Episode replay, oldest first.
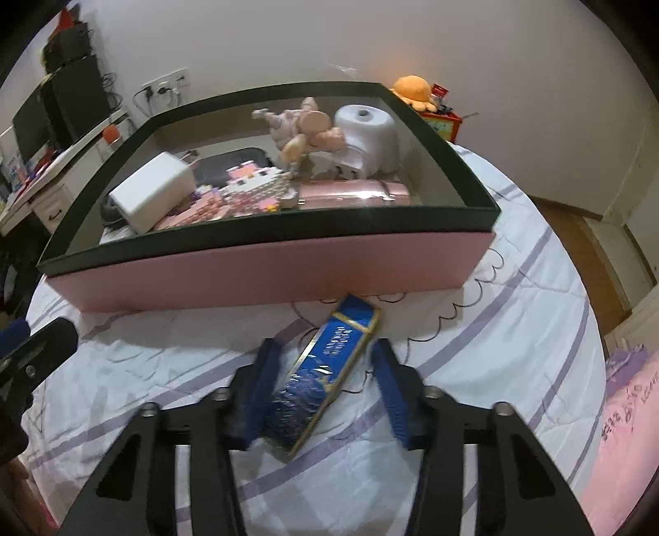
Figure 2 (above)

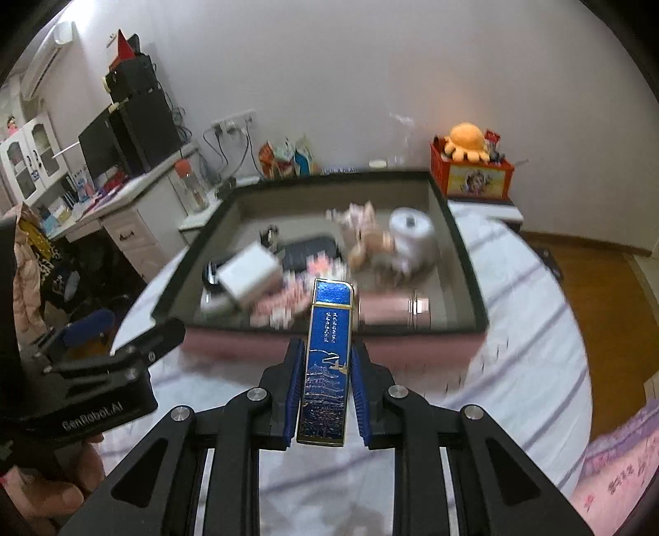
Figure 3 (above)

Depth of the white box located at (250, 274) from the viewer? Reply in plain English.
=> About 21.4 centimeters.
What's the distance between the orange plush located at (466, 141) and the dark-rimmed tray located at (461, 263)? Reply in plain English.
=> Looks like 85.3 centimeters.
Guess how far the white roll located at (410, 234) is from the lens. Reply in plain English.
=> Approximately 21.5 centimeters.
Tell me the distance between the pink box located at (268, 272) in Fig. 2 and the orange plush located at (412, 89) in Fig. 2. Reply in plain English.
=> Looks like 95.6 centimeters.
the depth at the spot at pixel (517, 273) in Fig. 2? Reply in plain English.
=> It's 13.9 centimeters away.
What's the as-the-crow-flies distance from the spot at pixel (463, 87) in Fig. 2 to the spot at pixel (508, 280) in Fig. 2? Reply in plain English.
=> ~119.7 centimeters
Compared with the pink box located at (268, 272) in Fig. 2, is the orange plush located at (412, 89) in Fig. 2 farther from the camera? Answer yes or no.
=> Yes.
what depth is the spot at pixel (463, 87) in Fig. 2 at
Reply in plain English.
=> Close to 76.5 centimeters.
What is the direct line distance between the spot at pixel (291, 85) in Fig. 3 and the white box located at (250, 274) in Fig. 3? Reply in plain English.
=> Around 102.9 centimeters, point to point.
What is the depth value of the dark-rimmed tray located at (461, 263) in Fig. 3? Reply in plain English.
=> The dark-rimmed tray located at (461, 263) in Fig. 3 sits about 19.2 centimeters away.
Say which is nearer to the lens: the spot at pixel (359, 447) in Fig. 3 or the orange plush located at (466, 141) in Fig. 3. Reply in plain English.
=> Looks like the spot at pixel (359, 447) in Fig. 3.
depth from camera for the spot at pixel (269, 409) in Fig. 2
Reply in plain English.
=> The camera is 9.6 centimeters from the spot at pixel (269, 409) in Fig. 2.
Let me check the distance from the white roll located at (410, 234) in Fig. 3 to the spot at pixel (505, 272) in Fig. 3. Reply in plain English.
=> Around 12.5 centimeters.
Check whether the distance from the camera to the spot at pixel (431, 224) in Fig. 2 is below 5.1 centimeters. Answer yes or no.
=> No.
